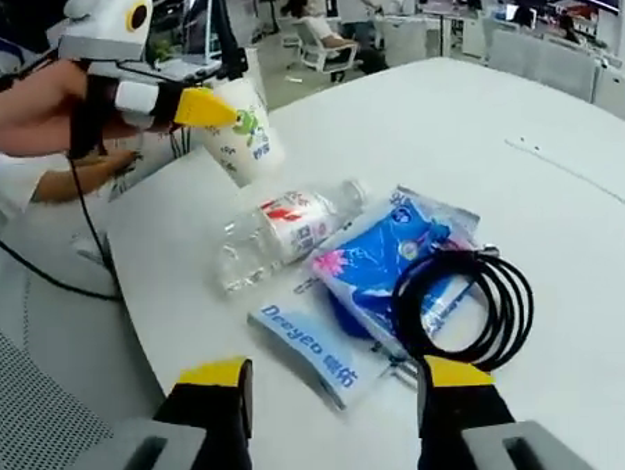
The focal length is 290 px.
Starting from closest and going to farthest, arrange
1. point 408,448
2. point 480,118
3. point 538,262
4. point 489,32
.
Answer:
point 408,448, point 538,262, point 480,118, point 489,32

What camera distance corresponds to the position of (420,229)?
25.6 centimetres

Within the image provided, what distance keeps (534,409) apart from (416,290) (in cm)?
14.0

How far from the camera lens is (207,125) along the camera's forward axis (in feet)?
0.653

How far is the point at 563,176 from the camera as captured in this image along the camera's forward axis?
1.030ft

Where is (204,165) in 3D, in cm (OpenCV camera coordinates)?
(-18.7, -11.9, 47.3)

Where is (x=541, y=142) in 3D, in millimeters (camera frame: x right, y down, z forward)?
(410, -167, 389)

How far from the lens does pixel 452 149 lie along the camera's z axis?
39.5cm

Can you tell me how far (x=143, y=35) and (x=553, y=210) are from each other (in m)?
0.484

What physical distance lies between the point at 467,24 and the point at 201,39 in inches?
212.77

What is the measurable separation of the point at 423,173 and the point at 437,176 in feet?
0.062

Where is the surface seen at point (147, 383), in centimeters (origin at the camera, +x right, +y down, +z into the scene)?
(-15.5, 13.8, 21.6)

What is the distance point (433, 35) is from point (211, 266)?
3920mm

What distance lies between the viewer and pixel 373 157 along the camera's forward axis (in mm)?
405

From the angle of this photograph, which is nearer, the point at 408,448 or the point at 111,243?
the point at 408,448

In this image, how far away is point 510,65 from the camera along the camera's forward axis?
0.773 meters

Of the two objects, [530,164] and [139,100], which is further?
[530,164]

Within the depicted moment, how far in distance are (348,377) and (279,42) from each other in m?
5.151

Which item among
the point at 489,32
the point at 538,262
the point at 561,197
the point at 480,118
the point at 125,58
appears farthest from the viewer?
the point at 489,32

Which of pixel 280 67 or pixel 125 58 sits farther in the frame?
pixel 280 67

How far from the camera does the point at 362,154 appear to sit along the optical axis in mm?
414

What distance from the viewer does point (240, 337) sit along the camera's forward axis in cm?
23.5

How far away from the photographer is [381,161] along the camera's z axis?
39.5 cm
